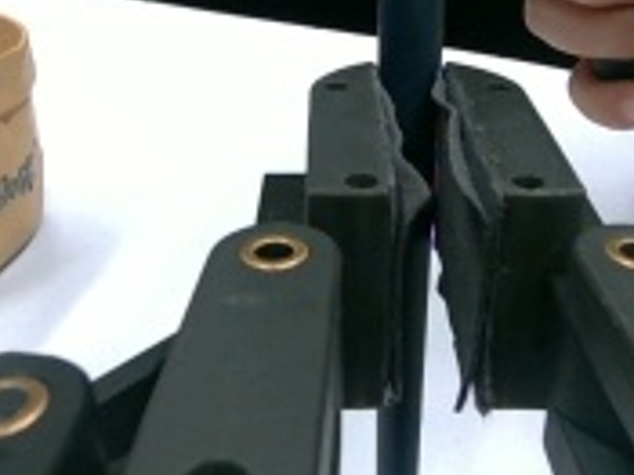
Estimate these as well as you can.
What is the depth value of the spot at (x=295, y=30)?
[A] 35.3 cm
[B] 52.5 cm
[B]

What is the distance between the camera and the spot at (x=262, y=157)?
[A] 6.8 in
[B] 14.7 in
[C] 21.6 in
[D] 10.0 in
[B]

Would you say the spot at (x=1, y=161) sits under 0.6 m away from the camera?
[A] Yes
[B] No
[A]

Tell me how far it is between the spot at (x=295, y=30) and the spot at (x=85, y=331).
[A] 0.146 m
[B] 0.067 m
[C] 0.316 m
[C]

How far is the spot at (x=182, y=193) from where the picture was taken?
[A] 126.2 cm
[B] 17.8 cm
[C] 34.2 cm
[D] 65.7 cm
[C]

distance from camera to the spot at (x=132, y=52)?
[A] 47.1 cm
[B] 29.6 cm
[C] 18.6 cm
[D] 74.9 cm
[A]

